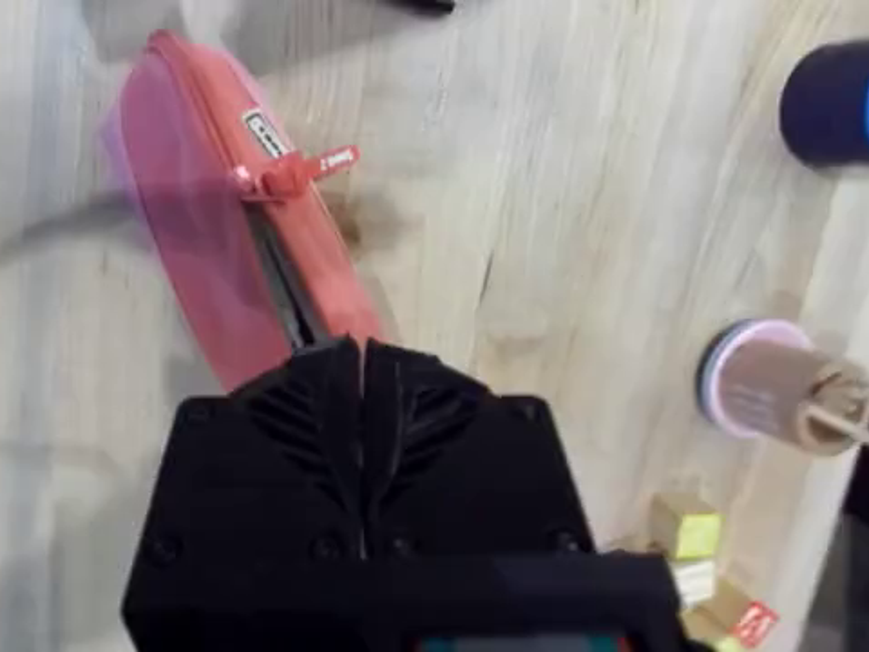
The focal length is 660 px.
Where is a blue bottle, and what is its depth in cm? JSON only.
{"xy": [853, 102], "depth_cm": 36.2}
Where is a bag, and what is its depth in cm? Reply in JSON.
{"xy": [218, 178], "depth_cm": 26.3}
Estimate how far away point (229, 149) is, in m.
0.264
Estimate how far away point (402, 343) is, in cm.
38.7
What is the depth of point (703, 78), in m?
0.392
